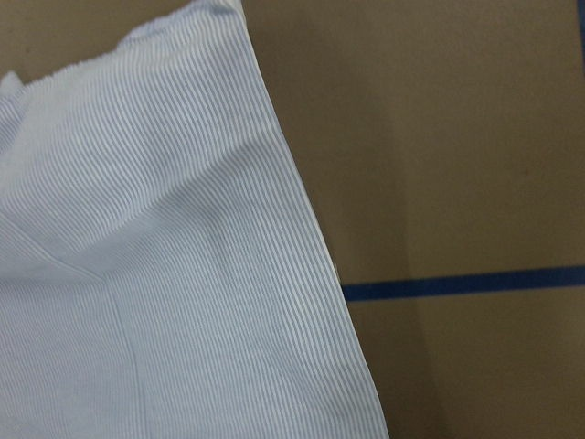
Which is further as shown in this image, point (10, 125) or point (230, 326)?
point (10, 125)

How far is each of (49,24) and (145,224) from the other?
15.8cm

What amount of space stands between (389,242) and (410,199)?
0.025 metres

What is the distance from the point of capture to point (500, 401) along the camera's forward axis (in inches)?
8.33

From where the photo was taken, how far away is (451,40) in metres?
0.205

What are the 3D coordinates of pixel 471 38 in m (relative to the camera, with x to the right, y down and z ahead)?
(0.085, -0.086, 0.203)

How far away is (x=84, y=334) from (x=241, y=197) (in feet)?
0.483

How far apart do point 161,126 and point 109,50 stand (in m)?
0.089

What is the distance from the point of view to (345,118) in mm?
222

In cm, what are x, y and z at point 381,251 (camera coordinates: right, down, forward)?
(4.6, 1.7, 22.2)

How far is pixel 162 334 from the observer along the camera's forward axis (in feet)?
0.829

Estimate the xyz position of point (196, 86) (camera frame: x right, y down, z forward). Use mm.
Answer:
(-48, -65, 209)

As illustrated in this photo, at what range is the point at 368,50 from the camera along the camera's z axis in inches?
8.50

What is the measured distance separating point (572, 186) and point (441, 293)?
0.079 meters

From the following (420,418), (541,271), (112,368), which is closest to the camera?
(541,271)

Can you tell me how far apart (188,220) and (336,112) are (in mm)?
98

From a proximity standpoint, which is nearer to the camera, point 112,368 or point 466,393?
point 466,393

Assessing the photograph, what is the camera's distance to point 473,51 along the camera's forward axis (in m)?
0.203

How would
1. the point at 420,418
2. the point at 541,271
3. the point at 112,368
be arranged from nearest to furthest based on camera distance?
the point at 541,271, the point at 420,418, the point at 112,368

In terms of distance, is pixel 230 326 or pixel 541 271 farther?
pixel 230 326

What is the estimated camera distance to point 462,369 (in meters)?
0.215

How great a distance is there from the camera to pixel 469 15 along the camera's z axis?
7.97 inches

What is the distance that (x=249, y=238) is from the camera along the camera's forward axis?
22.0cm
